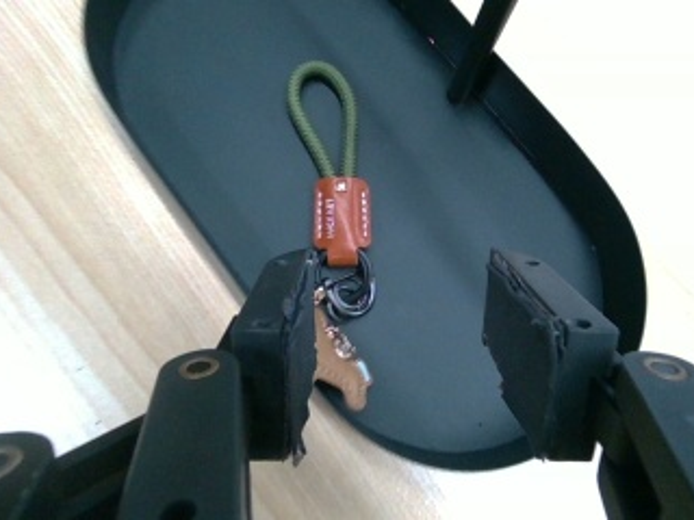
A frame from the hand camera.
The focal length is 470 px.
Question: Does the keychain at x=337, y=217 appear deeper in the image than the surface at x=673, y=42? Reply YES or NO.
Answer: NO

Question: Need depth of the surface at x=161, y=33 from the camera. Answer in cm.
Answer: 24.1 cm

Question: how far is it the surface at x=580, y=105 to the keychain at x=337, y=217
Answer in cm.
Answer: 14.5 cm

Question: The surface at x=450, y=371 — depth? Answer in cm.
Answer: 20.9 cm

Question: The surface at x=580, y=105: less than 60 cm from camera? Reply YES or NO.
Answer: YES

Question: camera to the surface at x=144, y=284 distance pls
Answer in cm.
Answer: 21.2 cm

